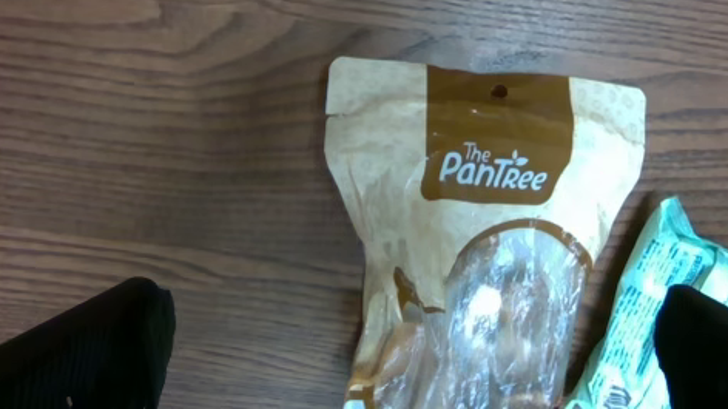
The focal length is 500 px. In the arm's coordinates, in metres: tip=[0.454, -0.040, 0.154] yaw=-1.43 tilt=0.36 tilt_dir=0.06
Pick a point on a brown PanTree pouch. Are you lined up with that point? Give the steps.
Brown PanTree pouch: at (491, 209)
Where the gripper would land: (397, 186)
Error right in the picture ≈ 0.043 m
Error up in the picture ≈ -0.014 m
Picture right, in the arm's axes = (cos(yaw), sin(yaw)) = (cos(-1.43), sin(-1.43)) = (0.140, -0.990)
Picture up, in the arm's axes = (-sin(yaw), cos(yaw)) = (0.990, 0.140)
Move = error right * picture right + error up * picture up = 0.043 * (0.140, -0.990) + (-0.014) * (0.990, 0.140) = (-0.008, -0.045) m
Goal = tip + move = (0.454, -0.040) + (-0.008, -0.045) = (0.446, -0.085) m
Length of the move = sqrt((-0.008)^2 + (-0.045)^2) = 0.046 m
Lined up (within 0.02 m)? 0.046 >= 0.02, so no
